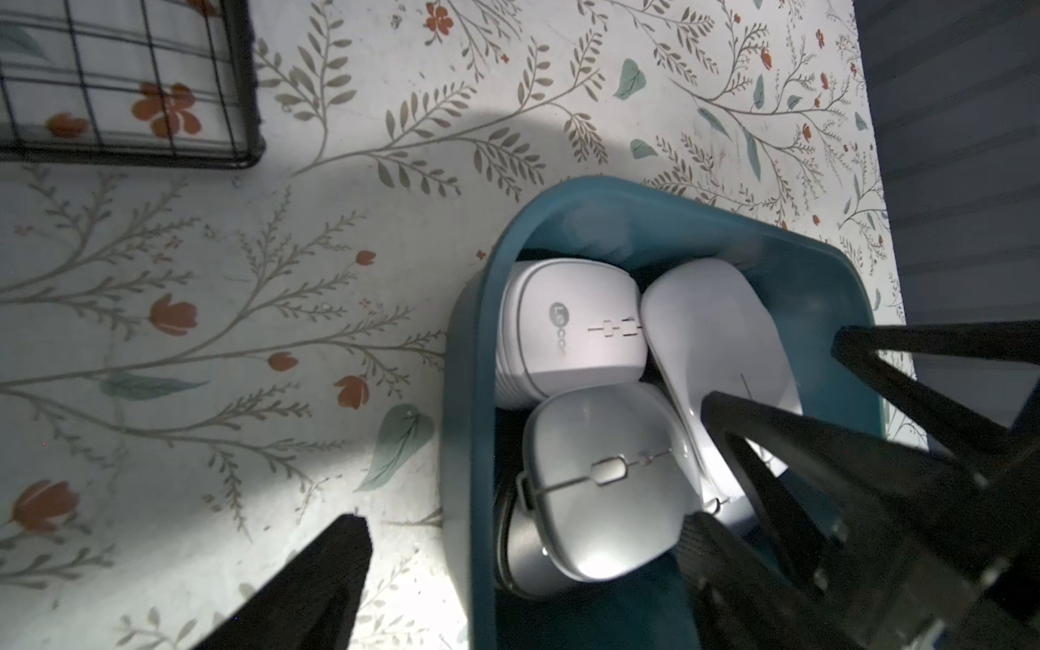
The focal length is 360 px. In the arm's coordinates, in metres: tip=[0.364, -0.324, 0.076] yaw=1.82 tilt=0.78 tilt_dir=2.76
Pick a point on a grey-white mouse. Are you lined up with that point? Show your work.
Grey-white mouse: pixel (608, 478)
Going straight down, the gripper lands at: (447, 479)
Gap right in the picture ~ 0.040 m
Gap up in the picture ~ 0.005 m
Picture right, in the arm's axes = (cos(yaw), sin(yaw)) = (cos(1.82), sin(1.82)) = (-0.247, 0.969)
Picture up, in the arm's axes = (-sin(yaw), cos(yaw)) = (-0.969, -0.247)
Move = gap right * picture right + gap up * picture up = 0.040 * (-0.247, 0.969) + 0.005 * (-0.969, -0.247) = (-0.015, 0.038) m
Target = tip + move = (0.364, -0.324) + (-0.015, 0.038) = (0.349, -0.286) m
Length of the move = sqrt((-0.015)**2 + 0.038**2) = 0.041 m
Lined up (within 0.02 m)? 0.041 >= 0.02, so no
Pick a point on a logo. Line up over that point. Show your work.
Logo: pixel (559, 313)
Going straight down, the gripper lands at: (447, 479)
Gap right in the picture ~ 0.032 m
Gap up in the picture ~ 0.060 m
Picture right, in the arm's axes = (cos(yaw), sin(yaw)) = (cos(1.82), sin(1.82)) = (-0.247, 0.969)
Picture up, in the arm's axes = (-sin(yaw), cos(yaw)) = (-0.969, -0.247)
Move = gap right * picture right + gap up * picture up = 0.032 * (-0.247, 0.969) + 0.060 * (-0.969, -0.247) = (-0.066, 0.016) m
Target = tip + move = (0.364, -0.324) + (-0.066, 0.016) = (0.298, -0.308) m
Length of the move = sqrt((-0.066)**2 + 0.016**2) = 0.068 m
Lined up to begin with (within 0.02 m)? 0.068 >= 0.02, so no
